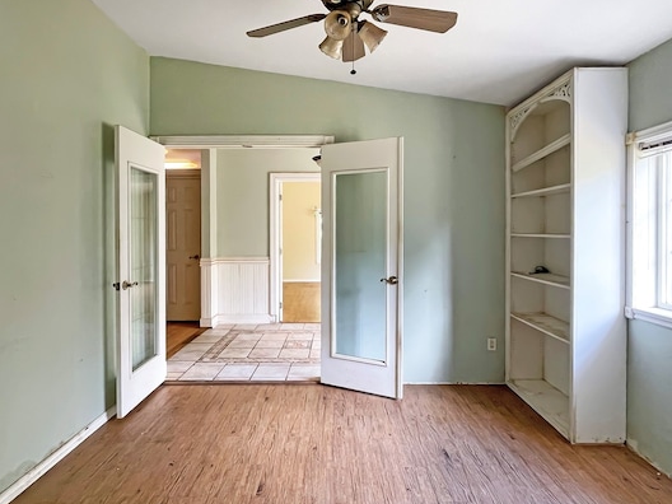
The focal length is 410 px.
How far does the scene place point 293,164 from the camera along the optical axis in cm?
585

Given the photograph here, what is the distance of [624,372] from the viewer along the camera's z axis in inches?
98.5

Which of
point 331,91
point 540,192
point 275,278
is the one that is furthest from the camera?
point 275,278

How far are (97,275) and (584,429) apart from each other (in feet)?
10.8

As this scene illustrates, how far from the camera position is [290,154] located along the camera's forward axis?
583 centimetres

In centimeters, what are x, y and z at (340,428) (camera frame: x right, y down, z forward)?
(3, 117, 274)

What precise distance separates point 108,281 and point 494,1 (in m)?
2.96

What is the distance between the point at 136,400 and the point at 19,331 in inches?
46.6

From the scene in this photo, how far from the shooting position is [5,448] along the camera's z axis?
2028 millimetres

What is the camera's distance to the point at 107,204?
9.51 ft

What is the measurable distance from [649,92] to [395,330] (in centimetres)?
223

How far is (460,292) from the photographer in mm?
3488

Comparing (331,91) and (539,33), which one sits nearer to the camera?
(539,33)

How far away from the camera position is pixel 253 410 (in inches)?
119

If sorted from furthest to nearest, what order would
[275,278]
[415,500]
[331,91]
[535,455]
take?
[275,278]
[331,91]
[535,455]
[415,500]

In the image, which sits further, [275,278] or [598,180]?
[275,278]

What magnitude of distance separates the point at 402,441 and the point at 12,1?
10.4 feet

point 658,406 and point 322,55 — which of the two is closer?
point 658,406

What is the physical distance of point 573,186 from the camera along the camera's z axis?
2501mm

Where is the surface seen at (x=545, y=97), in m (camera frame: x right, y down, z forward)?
(1.47, -1.08, 2.83)

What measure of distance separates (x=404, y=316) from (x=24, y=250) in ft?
8.58

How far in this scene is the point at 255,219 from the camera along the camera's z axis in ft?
19.3

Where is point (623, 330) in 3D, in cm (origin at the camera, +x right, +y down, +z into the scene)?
(178, 48, 249)
